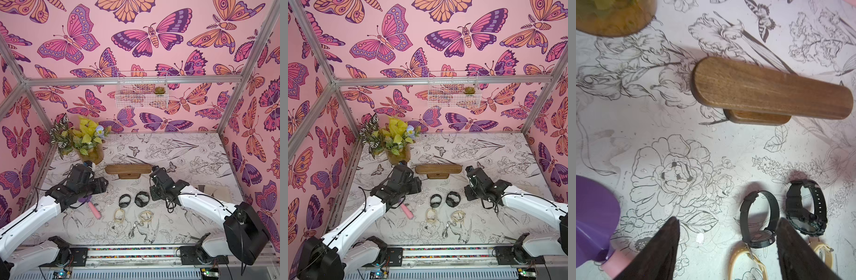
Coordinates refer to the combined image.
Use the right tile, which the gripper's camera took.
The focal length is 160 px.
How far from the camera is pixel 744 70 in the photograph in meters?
0.174

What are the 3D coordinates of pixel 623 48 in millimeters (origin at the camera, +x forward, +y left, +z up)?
(224, 125, 117)

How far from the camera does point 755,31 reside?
0.988ft

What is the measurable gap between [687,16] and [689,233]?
312 millimetres

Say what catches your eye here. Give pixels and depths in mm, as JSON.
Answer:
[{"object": "slim black watch", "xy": [758, 218], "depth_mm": 247}, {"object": "stand", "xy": [771, 89], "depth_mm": 184}, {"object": "pink handle", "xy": [617, 265], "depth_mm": 167}]

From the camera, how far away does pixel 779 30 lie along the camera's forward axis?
32.3cm

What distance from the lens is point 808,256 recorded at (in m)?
0.062

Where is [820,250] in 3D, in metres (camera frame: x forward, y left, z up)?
(0.272, -0.190, -0.187)

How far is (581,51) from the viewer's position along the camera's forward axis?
20.9 centimetres

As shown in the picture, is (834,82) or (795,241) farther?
(834,82)

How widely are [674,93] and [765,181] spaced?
0.636 feet

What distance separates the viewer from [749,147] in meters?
0.260

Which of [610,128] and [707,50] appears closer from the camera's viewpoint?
[610,128]

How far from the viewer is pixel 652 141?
21.7 centimetres

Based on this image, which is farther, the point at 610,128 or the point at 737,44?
the point at 737,44

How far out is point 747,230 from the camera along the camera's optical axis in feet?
0.696

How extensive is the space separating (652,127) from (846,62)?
0.489 m

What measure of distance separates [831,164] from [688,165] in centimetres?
29.4
